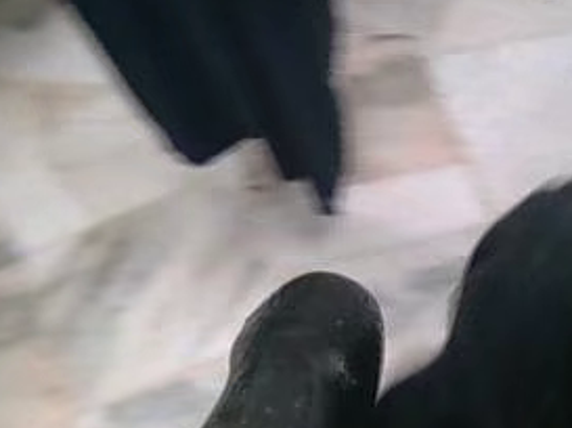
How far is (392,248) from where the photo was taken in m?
1.064

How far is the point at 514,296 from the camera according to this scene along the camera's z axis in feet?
0.270

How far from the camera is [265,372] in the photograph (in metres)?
0.074

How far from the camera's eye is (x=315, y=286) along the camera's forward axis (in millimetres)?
90

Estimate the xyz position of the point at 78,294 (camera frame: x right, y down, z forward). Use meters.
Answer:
(-0.279, 0.114, 1.212)

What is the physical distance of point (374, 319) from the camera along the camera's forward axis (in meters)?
0.089

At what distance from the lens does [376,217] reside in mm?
1107

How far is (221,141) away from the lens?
1063 mm

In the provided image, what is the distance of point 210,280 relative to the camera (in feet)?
3.748

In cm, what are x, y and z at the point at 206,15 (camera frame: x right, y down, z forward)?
(-7.6, -19.7, 89.7)

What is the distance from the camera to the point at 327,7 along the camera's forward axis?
2.908 ft
